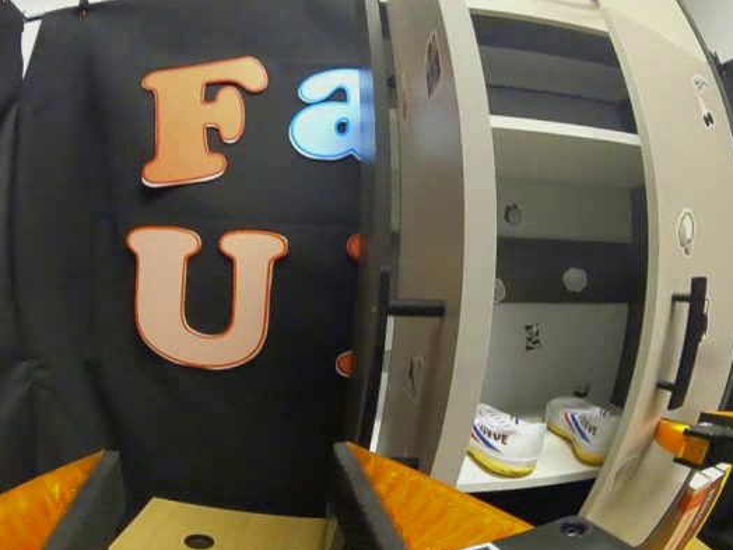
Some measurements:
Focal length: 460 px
Find the depth of the spot at pixel (59, 251). Measure in cm. Roughly is fine. Tell me briefly.
Roughly 70 cm from the viewpoint.
How far off is the spot at pixel (16, 377) from the spot at pixel (593, 268)? Measure in cm. Roughly is fine. Tell me briefly.
Looks like 111 cm.
What's the camera's distance to the spot at pixel (343, 195)? Measure in cm. Roughly is fine. Answer in a sentence.
It's about 80 cm away.
